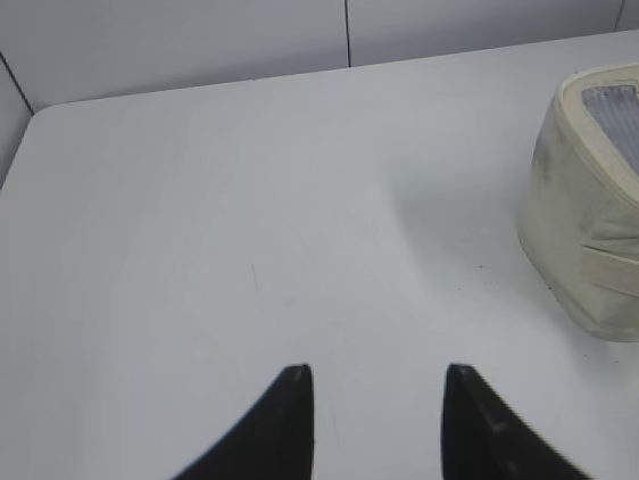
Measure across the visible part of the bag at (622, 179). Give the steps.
Actual size ≈ 19.7 cm
Edge pixels: (622, 65), (622, 341)
Size in the image = 341 − 65 = 276 px
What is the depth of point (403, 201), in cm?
53.3
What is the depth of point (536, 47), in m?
0.708
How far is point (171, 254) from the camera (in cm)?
50.5
